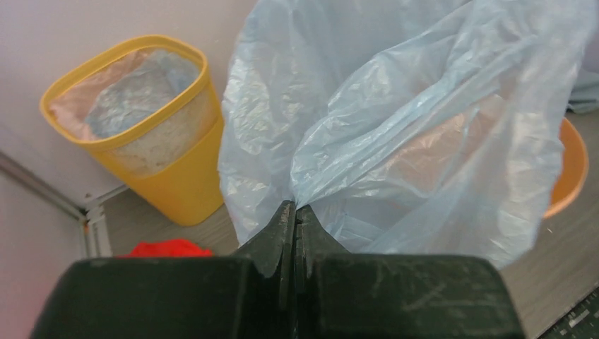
the point at (54, 247) distance to camera = 62.1 centimetres.
the point at (63, 88) or the point at (572, 157) in front = The point at (572, 157).
depth separation the point at (74, 126) to the point at (229, 237) = 17.0 centimetres.
viewer distance to the point at (381, 186) = 15.7 centimetres.
estimated depth of the point at (440, 195) = 16.0 centimetres.
the point at (381, 186) → the point at (63, 88) length = 61.2 centimetres.
measured distance the point at (74, 126) to the point at (229, 237) = 33.5 centimetres.
the point at (440, 195) ↔ the point at (572, 157) distance = 33.5 centimetres.
